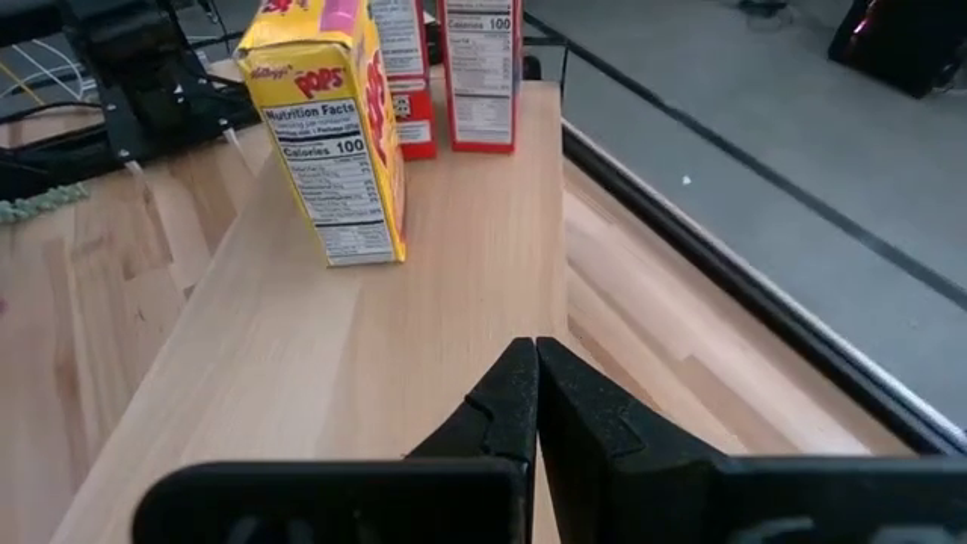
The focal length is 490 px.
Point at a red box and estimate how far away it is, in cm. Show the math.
Pixel: (481, 123)
Edges: (446, 76), (519, 76)
Span in pixels = 519 - 446 = 73 px
Real span ≈ 4.2 cm
Distance from the camera = focal length × real span / span in pixels = 490 × 4.2 / 73 = 28.2 cm
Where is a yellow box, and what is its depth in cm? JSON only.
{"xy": [307, 55], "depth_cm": 17.6}
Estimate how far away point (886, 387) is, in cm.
36.4
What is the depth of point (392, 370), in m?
0.227
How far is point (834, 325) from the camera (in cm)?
139.5
